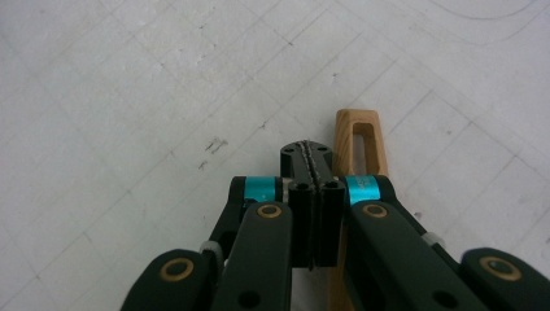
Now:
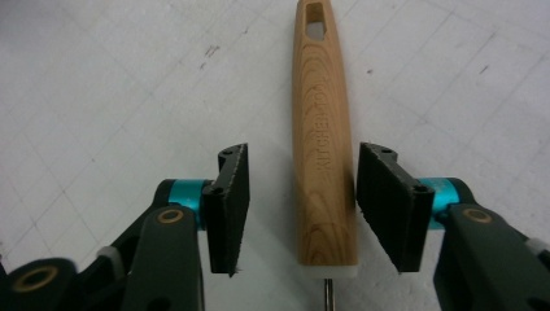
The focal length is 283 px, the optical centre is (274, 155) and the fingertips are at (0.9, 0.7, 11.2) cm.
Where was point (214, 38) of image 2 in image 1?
[220, 127]
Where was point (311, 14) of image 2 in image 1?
[354, 129]
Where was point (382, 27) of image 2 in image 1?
[435, 158]
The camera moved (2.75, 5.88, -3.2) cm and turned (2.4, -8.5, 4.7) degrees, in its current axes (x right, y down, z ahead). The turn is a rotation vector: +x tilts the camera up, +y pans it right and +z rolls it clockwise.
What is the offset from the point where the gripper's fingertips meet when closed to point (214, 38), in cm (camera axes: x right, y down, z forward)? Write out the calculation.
Match in image 1: (220, 127)
Lens distortion: small
Without the rotation = (220, 127) rotated by (-2.4, 8.5, -4.7) degrees = (261, 142)
Shift in y = 142 - 38 = 104 px
Pixels from centre = 142 - 155 = -13 px
Depth = (focal length · move down - pixels from centre · move ahead) / shift = (283 · 5.88 - (-13) · (-3.2)) / 104 = (1664.04 - 41.6) / 104 = 1622.44 / 104 = 15.6 cm
Right of the camera = (x - centre x) · depth / focal length = (214 - 274) · 15.6 / 283 = -3.3 cm
Down from the camera = (y - centre y) · depth / focal length = (38 - 155) · 15.6 / 283 = -6.4 cm
Offset = (right, down, depth) - fingertips = (-3.3, -6.4, 15.6) - (0.9, 0.7, 11.2) = (-4.2, -7.1, 4.4) cm
Between the fingers? no
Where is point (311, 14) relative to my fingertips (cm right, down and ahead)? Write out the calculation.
Match in image 1: (354, 129)
Lens distortion: small
Without the rotation = (354, 129) rotated by (-2.4, 8.5, -4.7) degrees = (399, 131)
Shift in y = 131 - 14 = 117 px
Pixels from centre = 131 - 155 = -24 px
Depth = (focal length · move down - pixels from centre · move ahead) / shift = (283 · 5.88 - (-24) · (-3.2)) / 117 = (1664.04 - 76.8) / 117 = 1587.24 / 117 = 13.6 cm
Right of the camera = (x - centre x) · depth / focal length = (311 - 274) · 13.6 / 283 = 1.8 cm
Down from the camera = (y - centre y) · depth / focal length = (14 - 155) · 13.6 / 283 = -6.8 cm
Offset = (right, down, depth) - fingertips = (1.8, -6.8, 13.6) - (0.9, 0.7, 11.2) = (0.9, -7.5, 2.4) cm
Between the fingers? no
